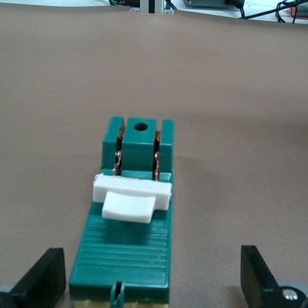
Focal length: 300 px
Compared with the jaws, the switch seen at (128,222) is off to the left.
Relative to the camera, the switch seen at (128,222) sits at a depth of 14.2 centimeters.
